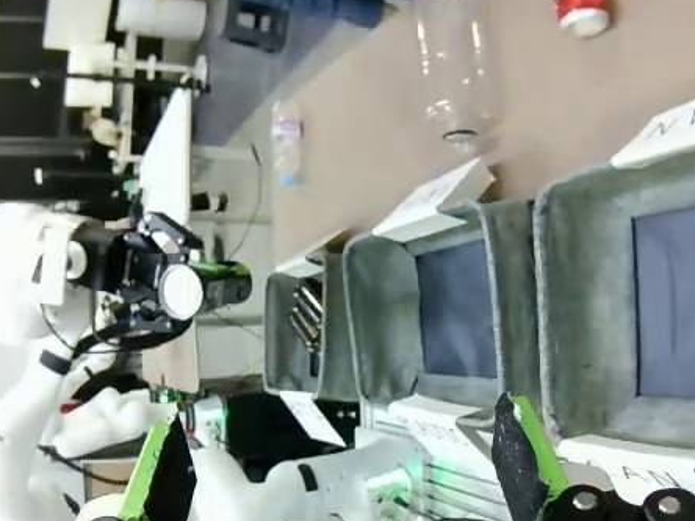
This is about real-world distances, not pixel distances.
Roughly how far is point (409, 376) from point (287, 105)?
0.621m

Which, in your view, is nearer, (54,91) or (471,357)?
(471,357)

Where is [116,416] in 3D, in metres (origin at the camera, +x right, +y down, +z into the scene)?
(-0.852, 0.576, 1.944)

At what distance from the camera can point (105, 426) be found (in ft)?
6.191

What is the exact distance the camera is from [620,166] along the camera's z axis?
391 mm

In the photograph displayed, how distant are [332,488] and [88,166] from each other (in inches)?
230.02

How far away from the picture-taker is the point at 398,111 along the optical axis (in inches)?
32.29

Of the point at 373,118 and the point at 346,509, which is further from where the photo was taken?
the point at 346,509

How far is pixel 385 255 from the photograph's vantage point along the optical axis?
77.1 centimetres

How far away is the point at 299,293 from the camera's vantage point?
39.44 inches

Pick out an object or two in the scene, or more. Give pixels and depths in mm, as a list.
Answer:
- CAN basket [583,294]: 484 mm

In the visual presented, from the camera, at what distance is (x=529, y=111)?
595 mm

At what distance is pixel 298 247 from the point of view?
1127mm

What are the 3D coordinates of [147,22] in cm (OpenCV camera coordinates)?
(-174.2, -213.6, 458.2)

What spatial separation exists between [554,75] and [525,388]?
1.057ft

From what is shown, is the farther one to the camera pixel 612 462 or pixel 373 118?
pixel 373 118

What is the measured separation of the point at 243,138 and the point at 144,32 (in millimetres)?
1800

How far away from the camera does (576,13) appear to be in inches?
18.73
